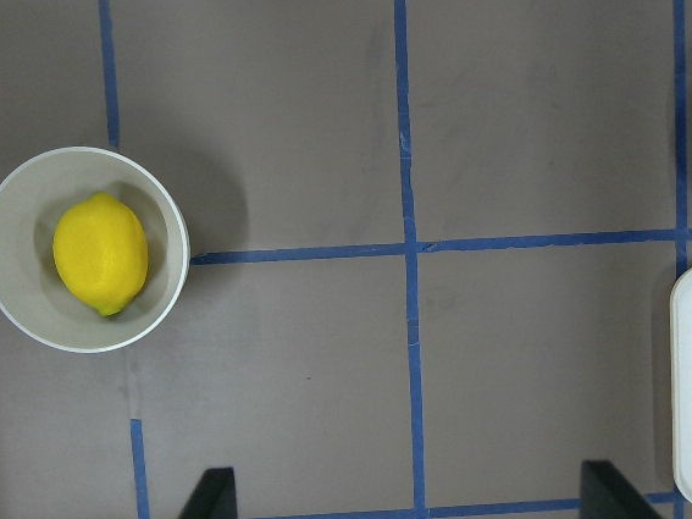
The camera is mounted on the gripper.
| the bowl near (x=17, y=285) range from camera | 44.0 centimeters |
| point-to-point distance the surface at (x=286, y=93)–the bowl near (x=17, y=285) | 25.9 centimeters |
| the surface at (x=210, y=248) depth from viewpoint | 49.1 centimeters |
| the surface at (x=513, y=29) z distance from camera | 47.7 centimeters |
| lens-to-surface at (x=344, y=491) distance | 50.4 centimeters |
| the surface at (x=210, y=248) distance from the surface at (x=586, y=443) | 37.6 centimeters |
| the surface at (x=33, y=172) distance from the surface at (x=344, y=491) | 36.3 centimeters |
